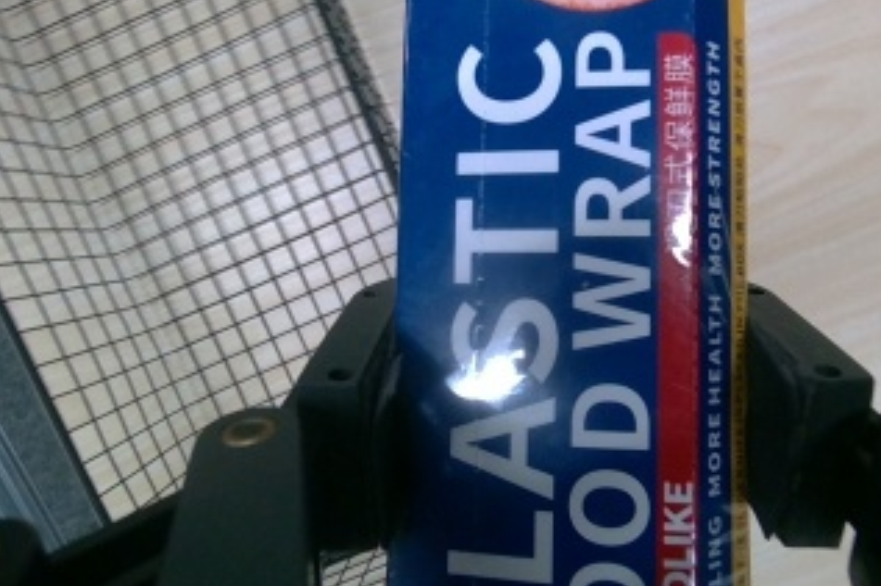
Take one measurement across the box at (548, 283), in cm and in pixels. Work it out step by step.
Actual size ~ 4.6 cm
Endpoints: (401, 283), (743, 283)
Size in pixels = 743 - 401 = 342 px
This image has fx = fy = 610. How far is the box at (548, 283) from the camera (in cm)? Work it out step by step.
Distance from the camera = focal length * actual size / size in pixels = 610 * 4.6 / 342 = 8.2 cm
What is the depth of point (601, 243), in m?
0.08
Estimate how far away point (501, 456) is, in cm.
8.0
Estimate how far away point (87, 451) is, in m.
0.29
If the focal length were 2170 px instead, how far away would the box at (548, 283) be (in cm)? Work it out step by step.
Distance from the camera = focal length * actual size / size in pixels = 2170 * 4.6 / 342 = 29.2 cm
